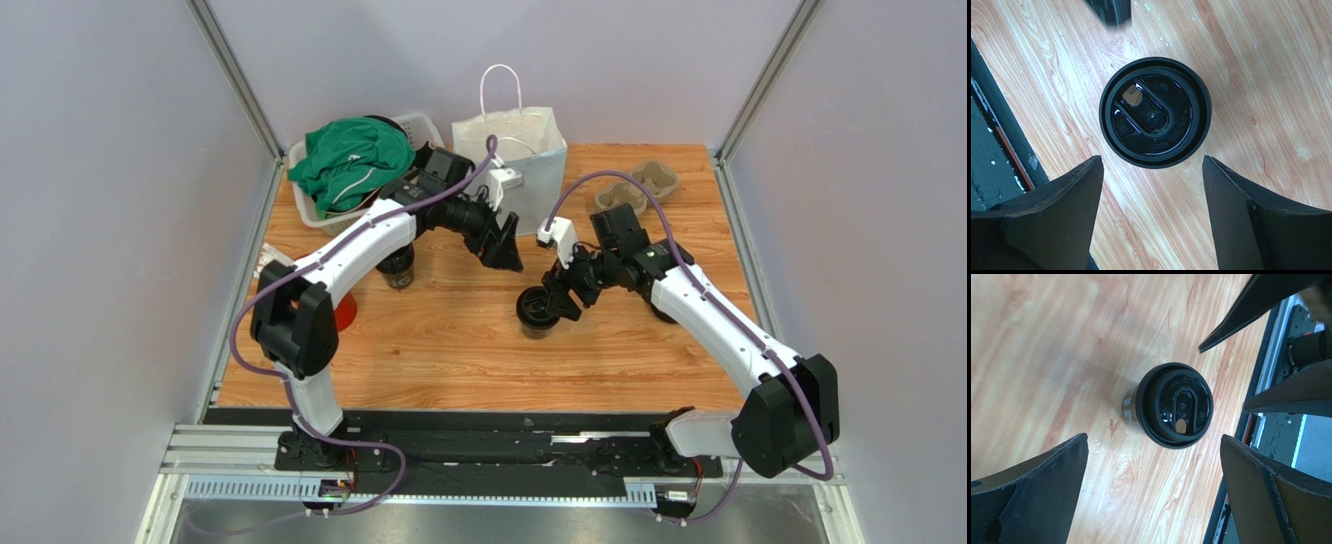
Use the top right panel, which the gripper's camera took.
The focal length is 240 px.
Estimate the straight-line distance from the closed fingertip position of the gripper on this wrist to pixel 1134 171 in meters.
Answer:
0.155

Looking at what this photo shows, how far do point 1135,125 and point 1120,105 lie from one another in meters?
0.019

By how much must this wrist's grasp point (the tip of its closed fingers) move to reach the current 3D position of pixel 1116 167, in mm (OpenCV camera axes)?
(-44, 23, 154)

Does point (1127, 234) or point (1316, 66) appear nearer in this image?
point (1316, 66)

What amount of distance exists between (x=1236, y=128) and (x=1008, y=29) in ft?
0.990

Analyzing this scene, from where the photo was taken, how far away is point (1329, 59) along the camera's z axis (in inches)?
10.03

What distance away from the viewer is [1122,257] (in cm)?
31.9

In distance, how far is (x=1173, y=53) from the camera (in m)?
0.276

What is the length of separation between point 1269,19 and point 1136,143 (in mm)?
203

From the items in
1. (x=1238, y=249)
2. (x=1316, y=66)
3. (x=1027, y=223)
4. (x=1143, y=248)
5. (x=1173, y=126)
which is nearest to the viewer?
(x=1027, y=223)

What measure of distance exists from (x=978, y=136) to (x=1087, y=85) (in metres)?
0.167

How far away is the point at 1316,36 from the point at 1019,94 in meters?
0.351

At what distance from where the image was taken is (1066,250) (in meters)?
0.090

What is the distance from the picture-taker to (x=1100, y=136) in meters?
0.301

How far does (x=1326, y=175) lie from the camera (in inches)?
10.67

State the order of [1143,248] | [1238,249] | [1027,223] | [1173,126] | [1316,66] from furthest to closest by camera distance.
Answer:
[1143,248] → [1316,66] → [1173,126] → [1238,249] → [1027,223]

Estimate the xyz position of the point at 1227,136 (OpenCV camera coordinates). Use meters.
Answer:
(0.088, 0.001, 0.280)

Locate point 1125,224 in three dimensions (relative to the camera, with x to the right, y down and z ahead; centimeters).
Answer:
(-3.4, 11.5, 31.2)

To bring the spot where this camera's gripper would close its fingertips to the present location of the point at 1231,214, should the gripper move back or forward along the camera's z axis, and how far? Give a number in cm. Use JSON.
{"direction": "back", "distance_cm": 5.8}

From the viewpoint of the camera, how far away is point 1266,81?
26.6 cm

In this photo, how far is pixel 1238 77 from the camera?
0.885 ft

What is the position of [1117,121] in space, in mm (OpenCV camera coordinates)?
(-26, -11, 187)

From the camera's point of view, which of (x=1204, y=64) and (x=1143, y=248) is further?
(x=1143, y=248)

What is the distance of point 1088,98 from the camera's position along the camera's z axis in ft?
0.971

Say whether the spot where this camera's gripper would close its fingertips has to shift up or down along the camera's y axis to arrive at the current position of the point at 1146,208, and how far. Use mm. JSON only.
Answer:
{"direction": "down", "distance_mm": 75}

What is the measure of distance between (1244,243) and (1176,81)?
0.121m

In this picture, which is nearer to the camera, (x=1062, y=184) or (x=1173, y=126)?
(x=1062, y=184)
